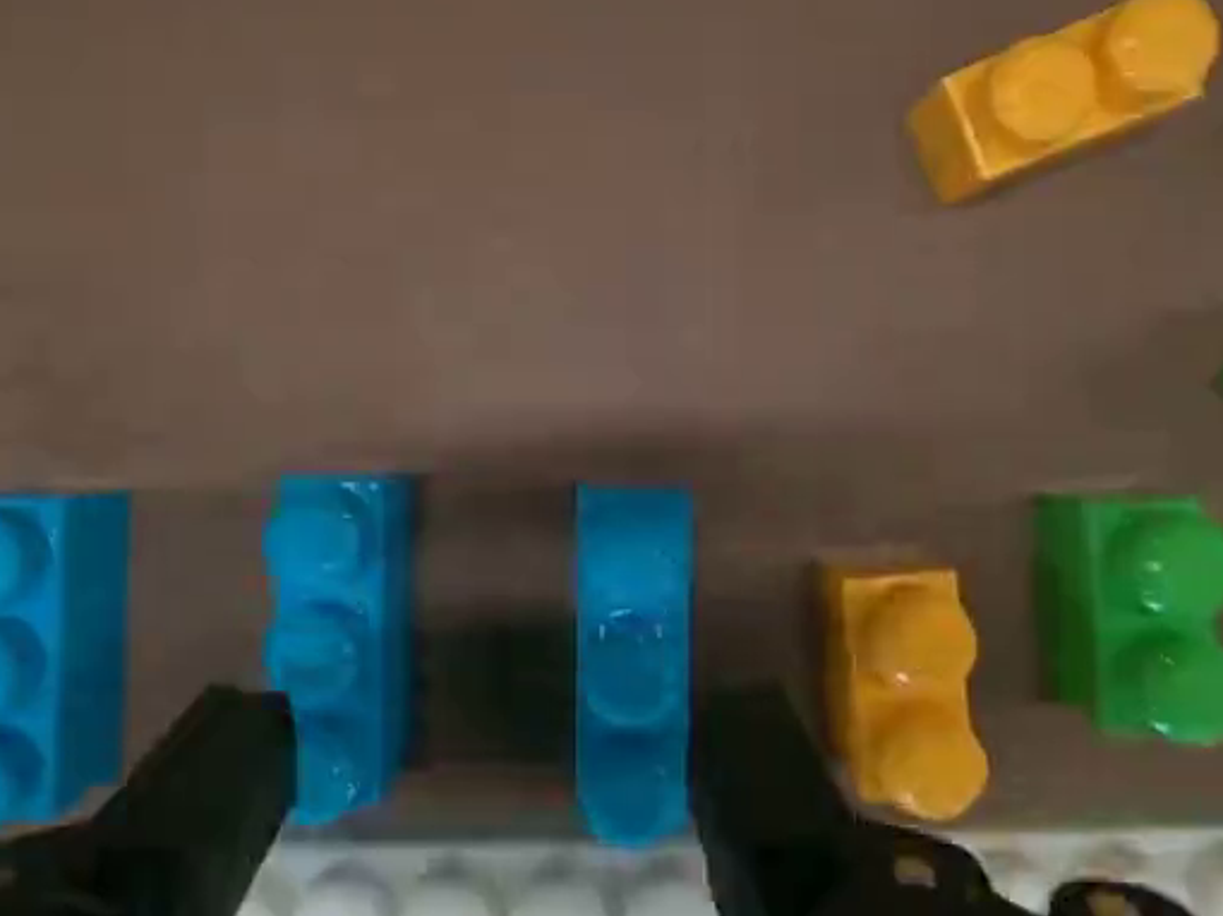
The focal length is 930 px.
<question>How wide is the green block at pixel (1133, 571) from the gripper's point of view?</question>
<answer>5.2 cm.</answer>
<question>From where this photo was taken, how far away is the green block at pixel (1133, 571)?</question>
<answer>23.7 cm.</answer>
